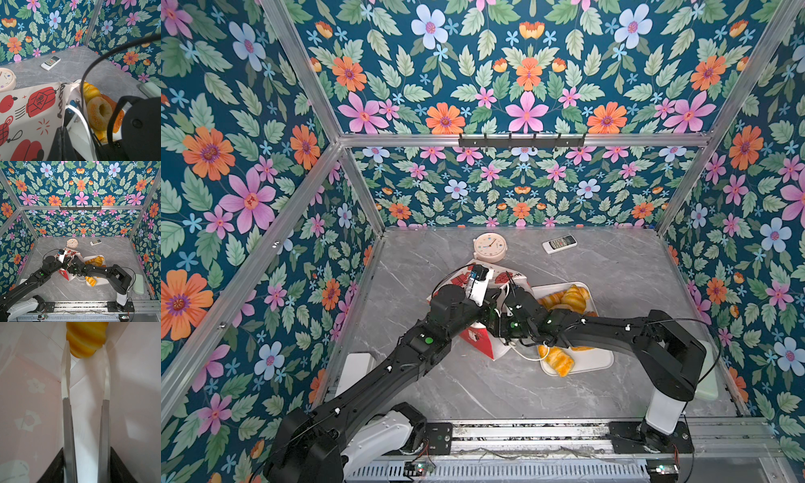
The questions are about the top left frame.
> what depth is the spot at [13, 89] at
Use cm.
Roughly 32.6cm from the viewpoint.
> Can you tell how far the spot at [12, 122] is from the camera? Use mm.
Somewhere near 138mm.
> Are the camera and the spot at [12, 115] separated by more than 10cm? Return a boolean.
True
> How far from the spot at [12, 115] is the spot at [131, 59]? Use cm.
approx 74.0cm
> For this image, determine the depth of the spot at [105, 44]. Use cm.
The spot at [105, 44] sits about 76.2cm away.
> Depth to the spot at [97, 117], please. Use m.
Its depth is about 0.280m.
